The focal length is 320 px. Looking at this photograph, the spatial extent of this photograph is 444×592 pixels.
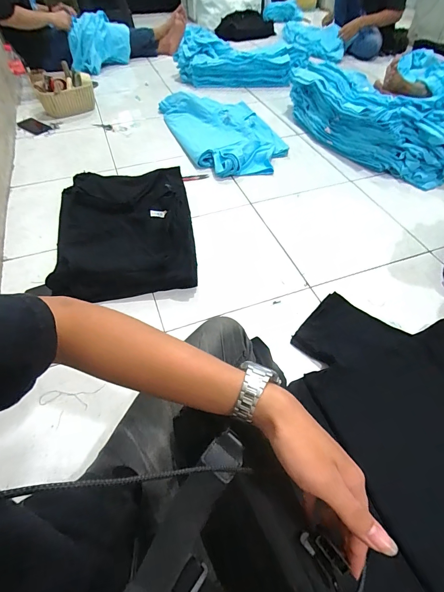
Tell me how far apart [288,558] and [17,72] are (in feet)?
6.72

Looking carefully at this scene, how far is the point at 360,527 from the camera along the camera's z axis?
25.1 centimetres

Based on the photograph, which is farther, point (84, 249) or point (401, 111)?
point (401, 111)

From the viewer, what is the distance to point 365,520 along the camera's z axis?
25.4 centimetres

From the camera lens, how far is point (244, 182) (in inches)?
45.78

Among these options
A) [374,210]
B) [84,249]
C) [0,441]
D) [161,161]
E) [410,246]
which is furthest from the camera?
[161,161]

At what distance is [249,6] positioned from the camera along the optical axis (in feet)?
7.14

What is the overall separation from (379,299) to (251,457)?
0.59 m

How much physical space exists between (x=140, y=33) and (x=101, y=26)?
0.772 ft

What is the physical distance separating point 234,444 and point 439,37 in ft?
9.07

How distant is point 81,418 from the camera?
646mm

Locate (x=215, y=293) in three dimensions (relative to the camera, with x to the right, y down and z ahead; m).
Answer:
(-0.019, -0.008, 0.848)

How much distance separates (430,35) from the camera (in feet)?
6.56

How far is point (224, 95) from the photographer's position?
5.539ft

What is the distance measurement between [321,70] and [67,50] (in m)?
1.31

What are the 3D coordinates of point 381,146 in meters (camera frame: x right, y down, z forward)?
(0.560, -0.528, 1.119)

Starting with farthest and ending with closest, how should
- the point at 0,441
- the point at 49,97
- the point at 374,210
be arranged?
the point at 49,97 → the point at 374,210 → the point at 0,441

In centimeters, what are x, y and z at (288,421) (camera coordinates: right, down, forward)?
(6.0, 11.4, 28.9)

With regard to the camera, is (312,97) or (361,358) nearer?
(361,358)

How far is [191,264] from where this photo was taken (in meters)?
0.83

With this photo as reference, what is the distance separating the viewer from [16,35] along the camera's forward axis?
152.6 centimetres

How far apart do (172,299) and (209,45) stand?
1503 millimetres

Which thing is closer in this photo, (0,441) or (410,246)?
(0,441)
